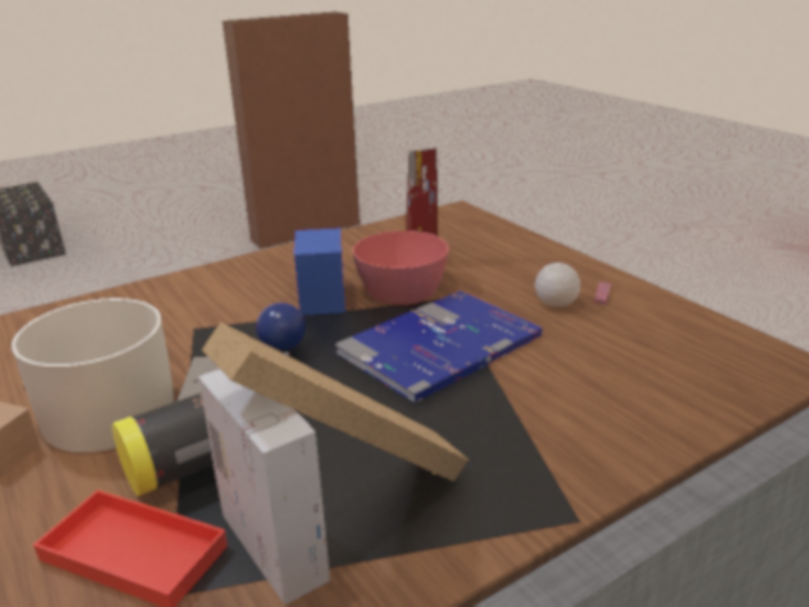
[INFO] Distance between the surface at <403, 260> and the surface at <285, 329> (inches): 10.4
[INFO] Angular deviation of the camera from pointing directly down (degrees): 63
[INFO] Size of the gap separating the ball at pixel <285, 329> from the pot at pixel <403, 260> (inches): 4.6
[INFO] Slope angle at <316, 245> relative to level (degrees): 1
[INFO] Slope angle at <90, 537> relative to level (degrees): 0
